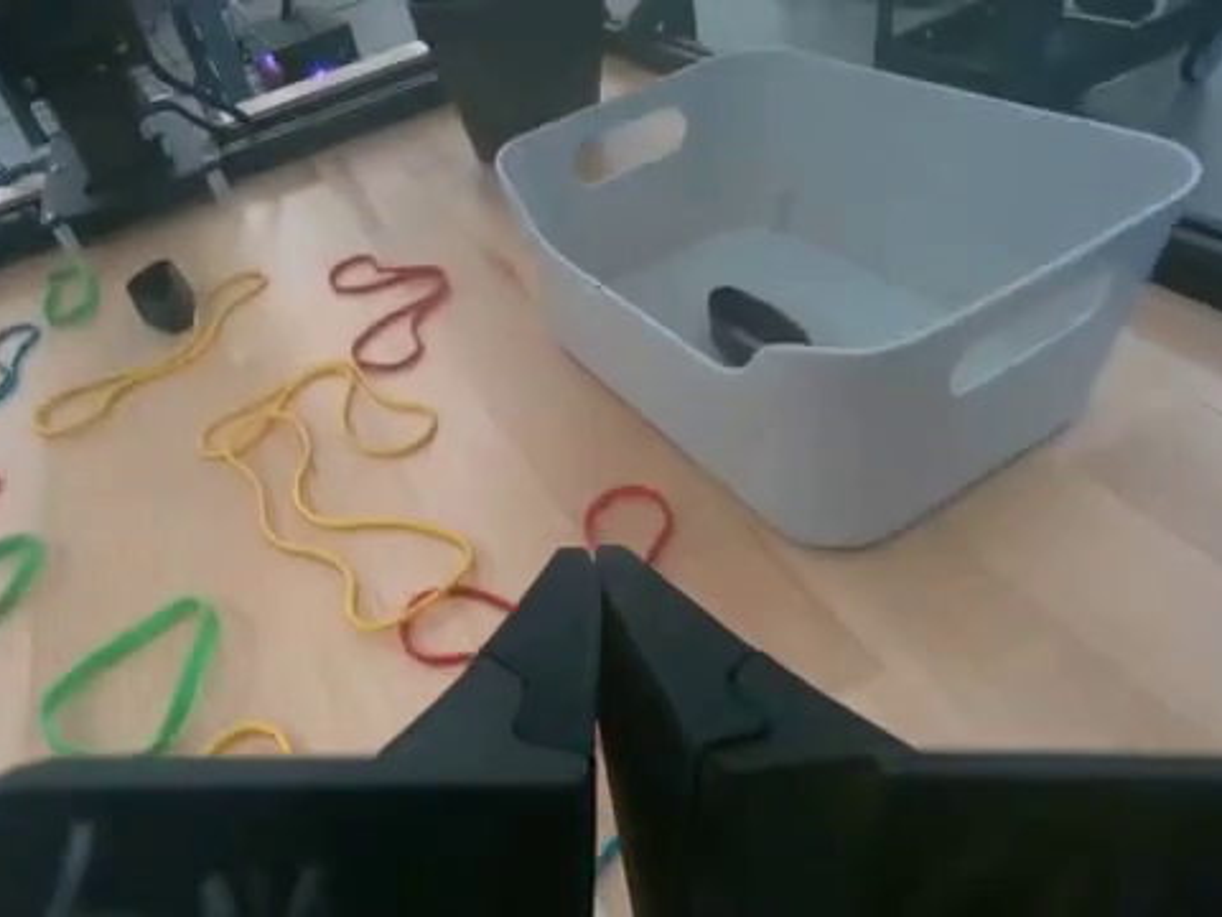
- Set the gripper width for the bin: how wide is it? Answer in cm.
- ~20.2 cm
